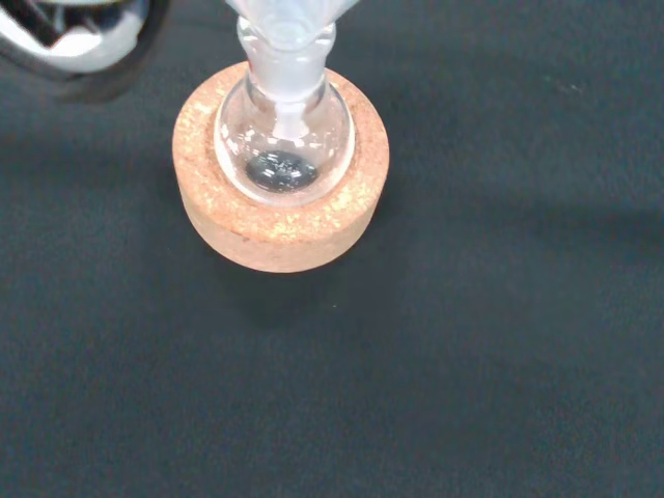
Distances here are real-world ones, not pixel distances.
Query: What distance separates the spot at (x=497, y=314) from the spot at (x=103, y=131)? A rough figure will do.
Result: approximately 172 millimeters
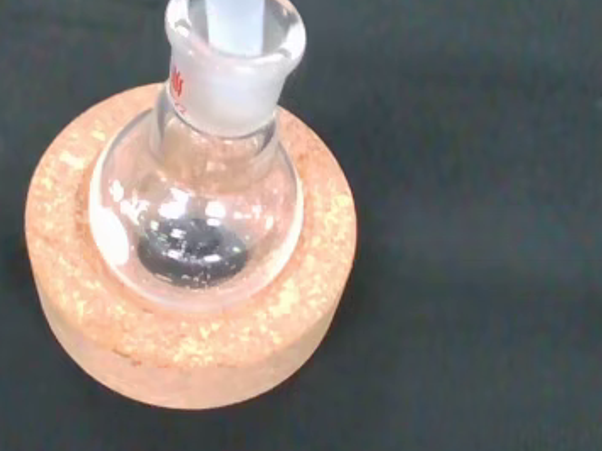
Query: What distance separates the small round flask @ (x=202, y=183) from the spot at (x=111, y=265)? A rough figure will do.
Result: approximately 31 millimeters
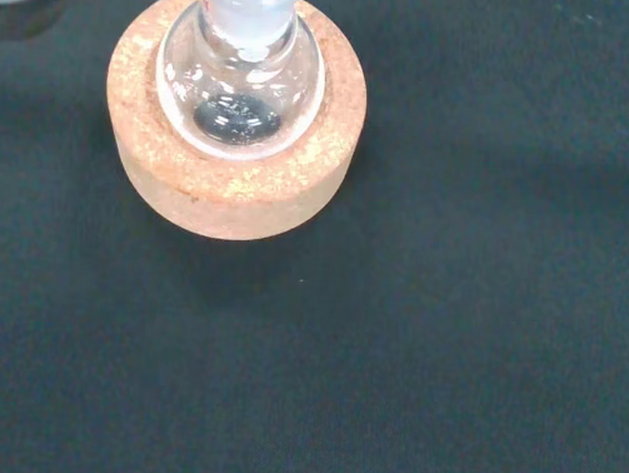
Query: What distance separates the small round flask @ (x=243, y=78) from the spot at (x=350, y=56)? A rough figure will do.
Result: approximately 43 millimeters
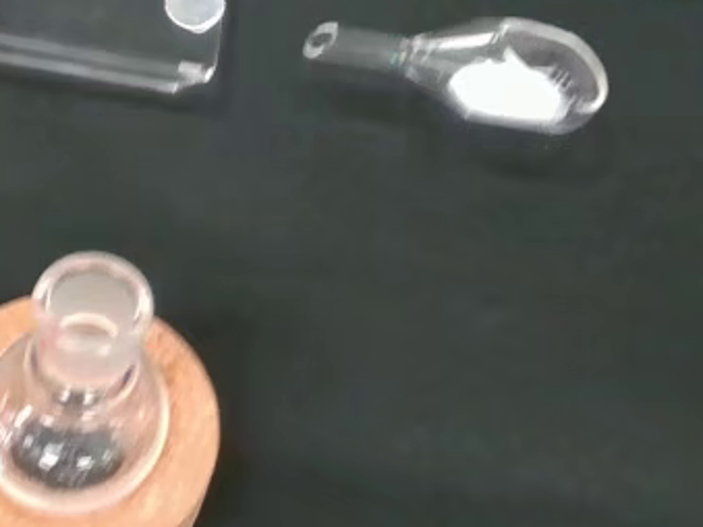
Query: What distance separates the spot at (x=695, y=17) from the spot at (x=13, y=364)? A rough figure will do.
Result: approximately 311 millimeters
